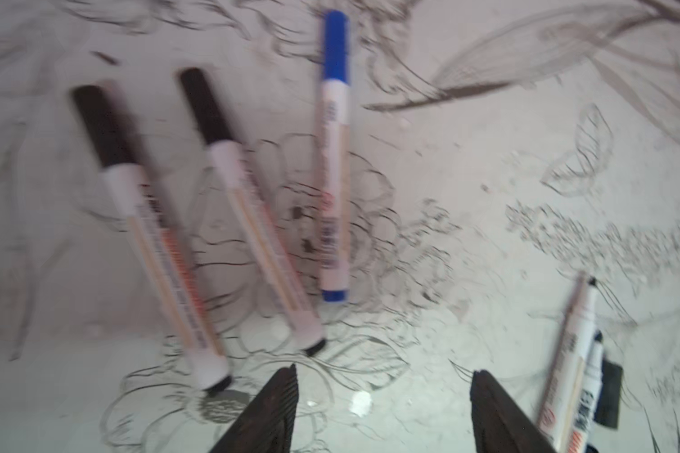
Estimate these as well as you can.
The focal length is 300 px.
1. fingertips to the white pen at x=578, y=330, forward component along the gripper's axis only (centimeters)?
6.9 cm along the approach axis.
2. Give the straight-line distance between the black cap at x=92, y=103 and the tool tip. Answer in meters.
I estimate 0.164 m.
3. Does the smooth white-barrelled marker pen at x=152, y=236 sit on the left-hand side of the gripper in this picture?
yes
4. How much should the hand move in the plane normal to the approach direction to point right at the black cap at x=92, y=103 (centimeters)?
The gripper should go 12.6 cm left and 6.9 cm up.
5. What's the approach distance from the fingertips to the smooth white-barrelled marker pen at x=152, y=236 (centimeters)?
6.1 cm along the approach axis.
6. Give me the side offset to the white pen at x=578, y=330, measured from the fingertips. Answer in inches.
Maybe 4.6 in right.
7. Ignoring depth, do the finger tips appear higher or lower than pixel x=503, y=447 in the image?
In the image, the finger tips appear higher than pixel x=503, y=447.
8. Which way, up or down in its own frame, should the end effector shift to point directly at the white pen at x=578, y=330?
In the gripper's own frame, pointing straight at the white pen at x=578, y=330 requires the gripper to move down.
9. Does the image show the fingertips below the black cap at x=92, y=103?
Yes.
